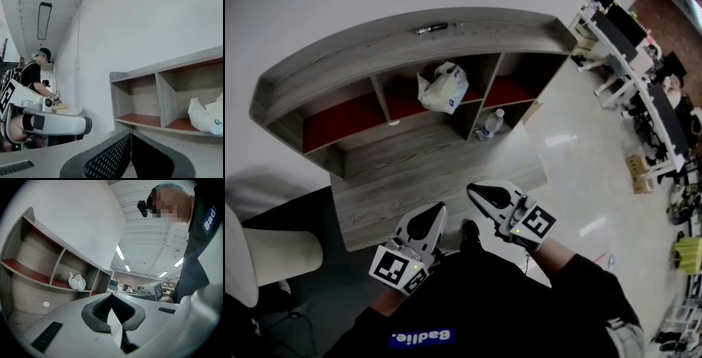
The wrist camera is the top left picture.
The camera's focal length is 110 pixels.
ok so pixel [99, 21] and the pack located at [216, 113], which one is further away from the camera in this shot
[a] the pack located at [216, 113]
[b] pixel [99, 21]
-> [b]
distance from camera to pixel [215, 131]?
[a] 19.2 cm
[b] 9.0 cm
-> [a]
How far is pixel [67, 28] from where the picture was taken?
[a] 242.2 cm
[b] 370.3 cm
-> [a]
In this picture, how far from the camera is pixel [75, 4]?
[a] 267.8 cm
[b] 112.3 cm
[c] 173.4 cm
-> [c]
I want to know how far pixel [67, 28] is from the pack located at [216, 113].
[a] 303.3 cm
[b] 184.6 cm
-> [a]
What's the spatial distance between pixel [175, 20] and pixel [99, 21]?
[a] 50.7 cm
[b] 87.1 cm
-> [b]
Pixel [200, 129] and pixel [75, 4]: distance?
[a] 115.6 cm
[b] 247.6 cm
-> [b]
